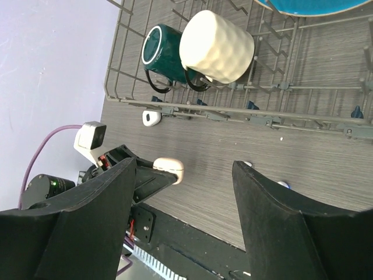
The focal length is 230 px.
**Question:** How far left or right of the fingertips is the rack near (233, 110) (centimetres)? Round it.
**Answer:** 5 centimetres to the right

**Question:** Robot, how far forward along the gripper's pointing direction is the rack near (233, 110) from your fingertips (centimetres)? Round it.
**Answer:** 9 centimetres

